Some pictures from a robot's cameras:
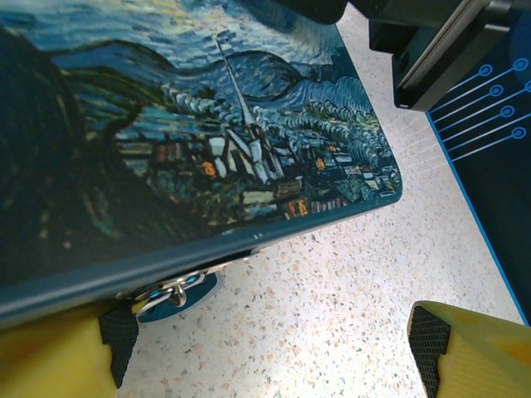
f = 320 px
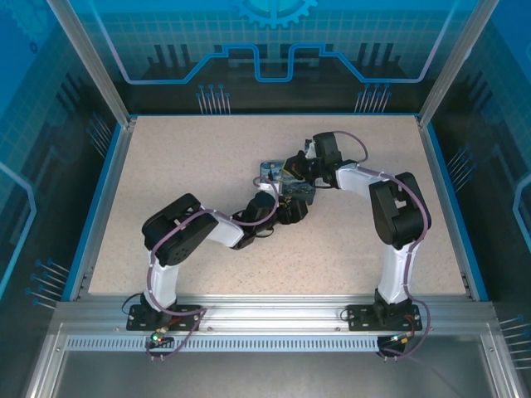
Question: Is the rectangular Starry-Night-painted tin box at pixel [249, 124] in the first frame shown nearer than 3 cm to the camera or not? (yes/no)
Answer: No.

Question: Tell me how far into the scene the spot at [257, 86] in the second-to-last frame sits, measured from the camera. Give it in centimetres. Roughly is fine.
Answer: 7 cm.

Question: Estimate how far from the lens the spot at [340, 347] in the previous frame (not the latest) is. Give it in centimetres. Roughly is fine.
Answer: 17 cm.

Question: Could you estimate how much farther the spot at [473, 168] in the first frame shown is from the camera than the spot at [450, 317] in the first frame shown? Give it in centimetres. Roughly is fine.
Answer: 45 cm.

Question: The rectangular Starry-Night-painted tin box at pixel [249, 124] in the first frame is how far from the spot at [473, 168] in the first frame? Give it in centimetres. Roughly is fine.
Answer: 57 cm.

